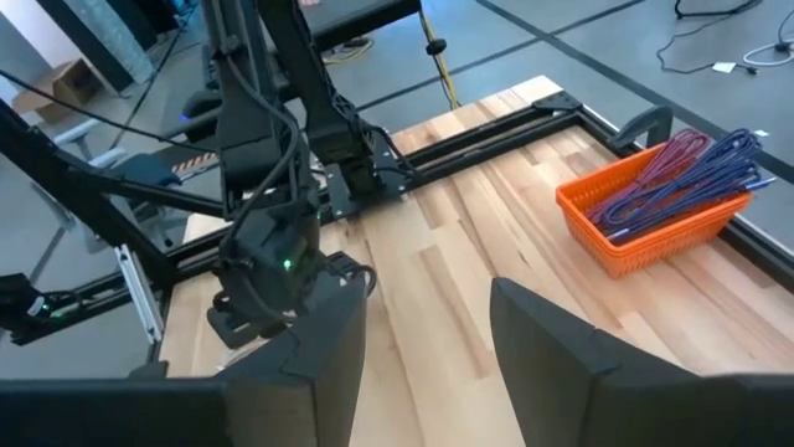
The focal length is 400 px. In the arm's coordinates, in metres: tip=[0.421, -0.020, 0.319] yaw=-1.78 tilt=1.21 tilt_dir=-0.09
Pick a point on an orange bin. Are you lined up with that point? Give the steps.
Orange bin: at (651, 204)
Going straight down, the gripper lands: below the image
Offset right in the image ≈ 0.205 m
Offset up in the image ≈ 0.273 m
Image right, in the arm's axes = (cos(yaw), sin(yaw)) = (cos(-1.78), sin(-1.78)) = (-0.208, -0.978)
Image up, in the arm's axes = (-sin(yaw), cos(yaw)) = (0.978, -0.208)
Move = offset right × image right + offset up × image up = 0.205 × (-0.208, -0.978) + 0.273 × (0.978, -0.208) = (0.224, -0.257) m
Goal = tip + move = (0.421, -0.020) + (0.224, -0.257) = (0.645, -0.277) m
Length of the move = √(0.224² + (-0.257)²) = 0.341 m
Lined up (within 0.02 m)? 0.341 ≥ 0.02, so no
